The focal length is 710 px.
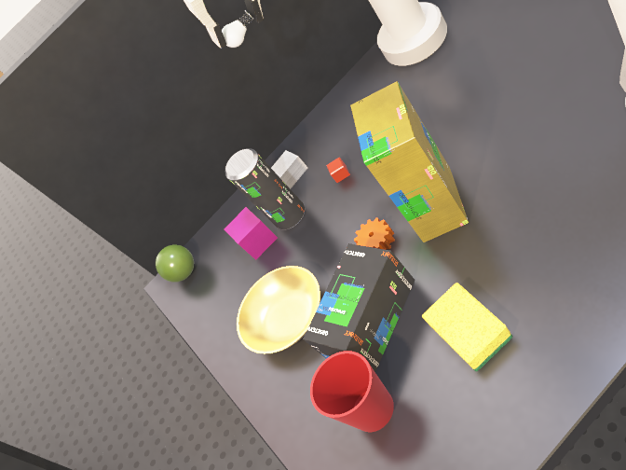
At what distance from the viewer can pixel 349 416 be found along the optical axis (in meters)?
0.747

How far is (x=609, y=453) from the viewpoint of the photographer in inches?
60.96

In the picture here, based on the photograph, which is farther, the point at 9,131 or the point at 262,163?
the point at 9,131

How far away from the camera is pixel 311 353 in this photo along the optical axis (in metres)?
0.910

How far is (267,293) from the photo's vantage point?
98.8 cm

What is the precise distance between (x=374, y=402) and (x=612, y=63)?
538 millimetres

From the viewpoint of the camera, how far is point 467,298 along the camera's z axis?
80.3 cm

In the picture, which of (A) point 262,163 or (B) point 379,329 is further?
(A) point 262,163

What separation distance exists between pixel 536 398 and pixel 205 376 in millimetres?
1686

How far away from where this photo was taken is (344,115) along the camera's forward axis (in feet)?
3.716

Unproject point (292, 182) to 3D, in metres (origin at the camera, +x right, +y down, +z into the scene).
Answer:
(-0.031, -0.081, 1.100)

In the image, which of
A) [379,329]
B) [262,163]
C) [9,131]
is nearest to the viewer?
[379,329]

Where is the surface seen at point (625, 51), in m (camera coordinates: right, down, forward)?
(0.341, -0.200, 0.766)

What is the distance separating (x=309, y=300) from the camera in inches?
37.48

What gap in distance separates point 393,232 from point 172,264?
13.48 inches

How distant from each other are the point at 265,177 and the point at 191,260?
0.201 meters

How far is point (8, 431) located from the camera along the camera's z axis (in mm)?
2635

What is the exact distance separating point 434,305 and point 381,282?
67 mm

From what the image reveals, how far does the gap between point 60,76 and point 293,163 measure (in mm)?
433

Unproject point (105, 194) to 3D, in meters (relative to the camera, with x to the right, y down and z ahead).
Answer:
(-0.382, -0.075, 1.341)

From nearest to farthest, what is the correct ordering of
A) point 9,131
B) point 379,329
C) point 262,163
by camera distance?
point 379,329 → point 262,163 → point 9,131

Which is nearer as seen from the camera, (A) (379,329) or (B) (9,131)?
(A) (379,329)

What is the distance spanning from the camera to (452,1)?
1150 mm
